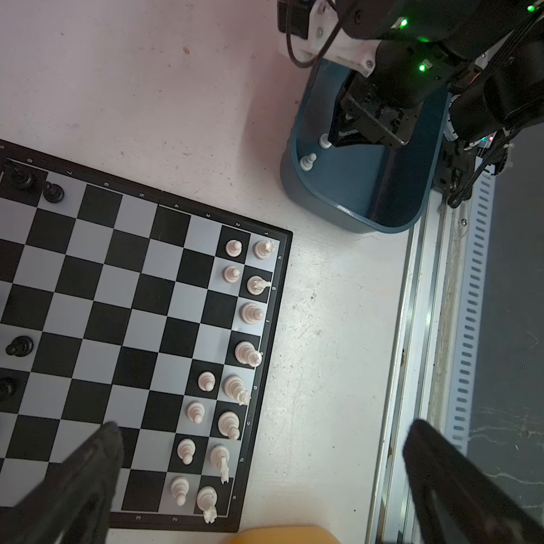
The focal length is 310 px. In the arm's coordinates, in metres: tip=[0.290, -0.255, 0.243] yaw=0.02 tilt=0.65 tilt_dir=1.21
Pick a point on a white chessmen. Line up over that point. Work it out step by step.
White chessmen: pixel (207, 497)
Going straight down, the gripper lands at: (196, 352)
Offset right in the image ~ 0.012 m
Offset up in the image ~ -0.119 m
Image right, in the arm's axes = (cos(yaw), sin(yaw)) = (cos(0.02), sin(0.02)) = (1.000, 0.020)
Image up, in the arm's axes = (-sin(yaw), cos(yaw)) = (-0.020, 1.000)
Move = offset right * image right + offset up * image up = 0.012 * (1.000, 0.020) + (-0.119) * (-0.020, 1.000) = (0.014, -0.119) m
New position = tip + move = (0.290, -0.255) + (0.014, -0.119) = (0.304, -0.374) m
Distance to move = sqrt(0.014**2 + (-0.119)**2) = 0.120 m
Lined up before moving (within 0.02 m)? 0.120 >= 0.02, so no
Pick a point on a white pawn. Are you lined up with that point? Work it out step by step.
White pawn: pixel (179, 487)
Going straight down, the gripper lands at: (196, 352)
Offset right in the image ~ -0.013 m
Offset up in the image ~ -0.108 m
Image right, in the arm's axes = (cos(yaw), sin(yaw)) = (cos(0.02), sin(0.02)) = (1.000, 0.020)
Image up, in the arm's axes = (-sin(yaw), cos(yaw)) = (-0.020, 1.000)
Move = offset right * image right + offset up * image up = -0.013 * (1.000, 0.020) + (-0.108) * (-0.020, 1.000) = (-0.011, -0.108) m
New position = tip + move = (0.290, -0.255) + (-0.011, -0.108) = (0.279, -0.363) m
Distance to move = sqrt((-0.011)**2 + (-0.108)**2) = 0.109 m
Lined up (within 0.02 m)? 0.109 >= 0.02, so no
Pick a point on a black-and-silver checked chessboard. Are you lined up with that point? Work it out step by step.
Black-and-silver checked chessboard: pixel (101, 267)
Going straight down, the gripper lands at: (196, 352)
Offset right in the image ~ -0.087 m
Offset up in the image ~ 0.074 m
Image right, in the arm's axes = (cos(yaw), sin(yaw)) = (cos(0.02), sin(0.02)) = (1.000, 0.020)
Image up, in the arm's axes = (-sin(yaw), cos(yaw)) = (-0.020, 1.000)
Move = offset right * image right + offset up * image up = -0.087 * (1.000, 0.020) + 0.074 * (-0.020, 1.000) = (-0.088, 0.072) m
New position = tip + move = (0.290, -0.255) + (-0.088, 0.072) = (0.202, -0.183) m
Distance to move = sqrt((-0.088)**2 + 0.072**2) = 0.114 m
Lined up (within 0.02 m)? 0.114 >= 0.02, so no
